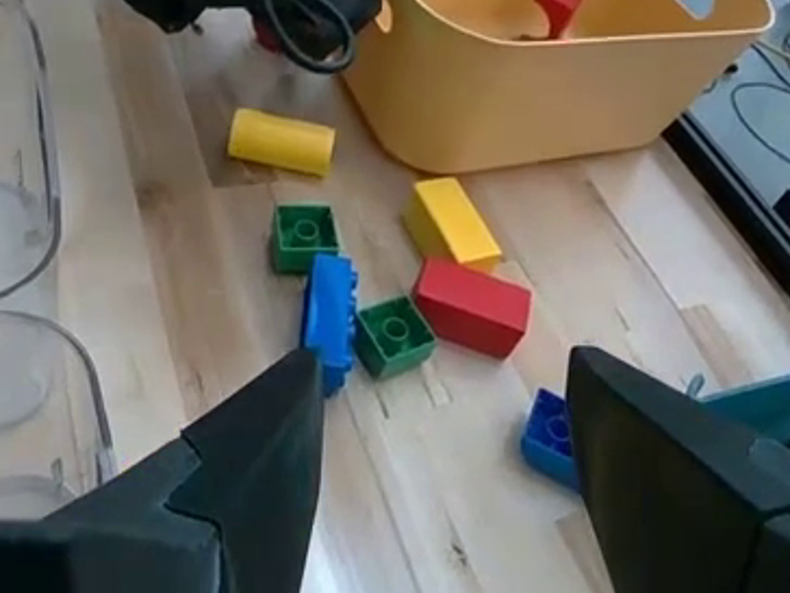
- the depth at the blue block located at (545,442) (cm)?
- The depth is 33.5 centimetres.
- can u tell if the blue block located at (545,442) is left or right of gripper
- Right!
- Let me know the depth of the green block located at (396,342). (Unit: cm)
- 34.9 centimetres from the camera.
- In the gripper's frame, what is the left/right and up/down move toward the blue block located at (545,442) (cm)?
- It's 7.2 centimetres right and 14.4 centimetres down.
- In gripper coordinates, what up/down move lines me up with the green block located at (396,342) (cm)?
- Move 10.6 centimetres down.
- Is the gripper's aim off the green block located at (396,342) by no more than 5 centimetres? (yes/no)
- No.
